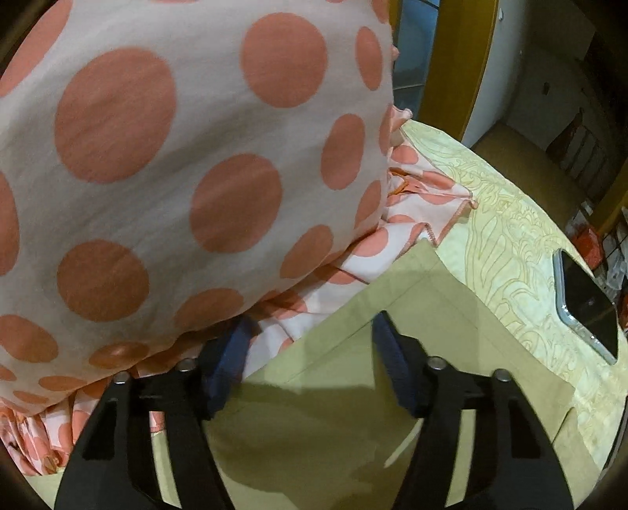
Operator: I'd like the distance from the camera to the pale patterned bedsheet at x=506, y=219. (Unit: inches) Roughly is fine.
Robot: 6 inches.
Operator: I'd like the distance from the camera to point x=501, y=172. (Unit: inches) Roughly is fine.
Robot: 57 inches.
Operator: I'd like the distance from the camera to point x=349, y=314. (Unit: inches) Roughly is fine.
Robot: 4 inches.
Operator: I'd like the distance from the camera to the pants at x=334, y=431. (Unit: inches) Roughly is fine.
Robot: 3 inches.
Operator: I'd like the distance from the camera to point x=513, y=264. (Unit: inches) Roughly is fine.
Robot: 5 inches.
